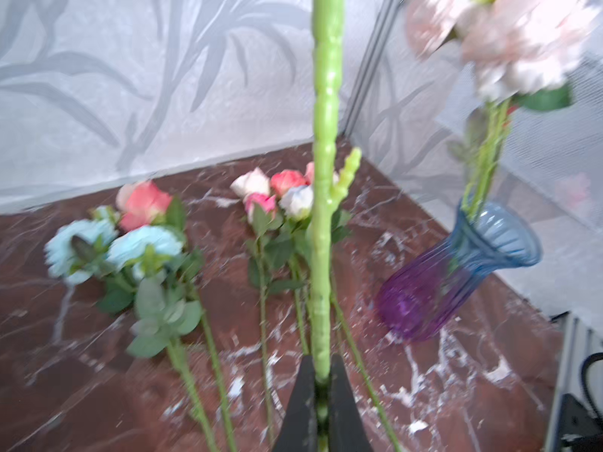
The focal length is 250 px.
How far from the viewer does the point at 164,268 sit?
359 mm

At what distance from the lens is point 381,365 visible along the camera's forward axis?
0.368 metres

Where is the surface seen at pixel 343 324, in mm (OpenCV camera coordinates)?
(67, 143, 390)

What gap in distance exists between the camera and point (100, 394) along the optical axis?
0.290 m

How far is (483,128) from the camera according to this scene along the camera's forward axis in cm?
22.4

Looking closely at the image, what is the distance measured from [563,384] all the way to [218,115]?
80.7 centimetres

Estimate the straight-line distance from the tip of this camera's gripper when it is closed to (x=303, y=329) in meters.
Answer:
0.296

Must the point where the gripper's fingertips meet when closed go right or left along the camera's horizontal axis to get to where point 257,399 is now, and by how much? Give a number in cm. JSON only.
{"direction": "left", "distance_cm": 5.9}

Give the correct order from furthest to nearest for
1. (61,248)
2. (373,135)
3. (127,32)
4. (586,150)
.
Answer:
1. (373,135)
2. (586,150)
3. (127,32)
4. (61,248)

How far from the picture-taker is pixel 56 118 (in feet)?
1.294

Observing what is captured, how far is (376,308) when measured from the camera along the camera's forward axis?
42.6 cm

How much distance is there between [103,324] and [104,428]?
0.350ft

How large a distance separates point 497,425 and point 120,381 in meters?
0.503

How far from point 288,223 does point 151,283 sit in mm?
227

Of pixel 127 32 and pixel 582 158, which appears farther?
pixel 582 158

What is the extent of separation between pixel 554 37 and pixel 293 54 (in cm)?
50.3

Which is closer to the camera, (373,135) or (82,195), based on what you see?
(82,195)

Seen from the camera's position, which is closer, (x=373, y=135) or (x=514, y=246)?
(x=514, y=246)

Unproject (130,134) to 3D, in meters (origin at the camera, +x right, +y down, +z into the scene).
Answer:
(-0.291, -0.148, 0.466)

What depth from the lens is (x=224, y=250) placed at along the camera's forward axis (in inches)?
17.06

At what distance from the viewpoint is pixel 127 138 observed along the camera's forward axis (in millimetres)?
466

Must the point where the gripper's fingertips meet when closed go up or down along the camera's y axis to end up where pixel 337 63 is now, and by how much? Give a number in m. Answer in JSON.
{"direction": "up", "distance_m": 0.089}

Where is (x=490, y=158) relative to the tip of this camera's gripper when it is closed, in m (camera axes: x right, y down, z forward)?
(0.176, -0.112, 0.135)

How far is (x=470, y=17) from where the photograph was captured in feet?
0.573

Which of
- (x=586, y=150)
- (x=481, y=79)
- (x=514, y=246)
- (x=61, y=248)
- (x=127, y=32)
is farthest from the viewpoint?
(x=586, y=150)

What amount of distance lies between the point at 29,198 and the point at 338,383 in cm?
55.8

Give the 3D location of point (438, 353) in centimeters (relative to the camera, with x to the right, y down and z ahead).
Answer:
(22.7, 19.7, 39.8)
